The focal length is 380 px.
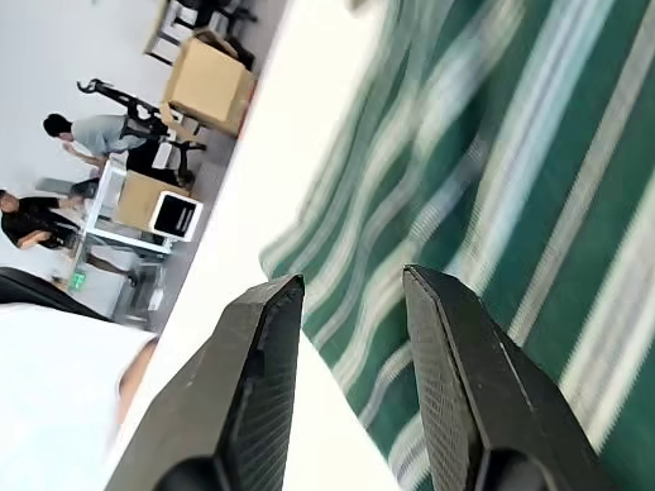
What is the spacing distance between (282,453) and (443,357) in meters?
0.037

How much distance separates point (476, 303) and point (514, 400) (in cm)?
2.2

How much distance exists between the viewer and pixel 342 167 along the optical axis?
0.797ft

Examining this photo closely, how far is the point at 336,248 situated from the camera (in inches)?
8.53

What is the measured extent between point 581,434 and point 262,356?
1.92 inches

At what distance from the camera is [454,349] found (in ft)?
0.205

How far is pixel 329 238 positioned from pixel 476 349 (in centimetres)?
16.9

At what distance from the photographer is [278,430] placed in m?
0.071

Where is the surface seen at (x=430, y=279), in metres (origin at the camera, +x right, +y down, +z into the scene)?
(0.022, 0.007, 0.082)

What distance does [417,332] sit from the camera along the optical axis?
86mm

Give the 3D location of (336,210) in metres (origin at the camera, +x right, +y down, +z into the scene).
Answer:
(0.006, -0.021, 0.230)

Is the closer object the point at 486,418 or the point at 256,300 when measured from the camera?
the point at 486,418

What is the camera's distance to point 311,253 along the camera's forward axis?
241 millimetres

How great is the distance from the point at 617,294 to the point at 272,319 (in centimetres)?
8.7

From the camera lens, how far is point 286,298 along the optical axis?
79 mm

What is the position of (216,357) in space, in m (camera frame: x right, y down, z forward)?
(-0.018, 0.019, 0.062)

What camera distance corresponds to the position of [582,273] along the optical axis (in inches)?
4.04

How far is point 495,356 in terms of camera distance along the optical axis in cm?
6.1
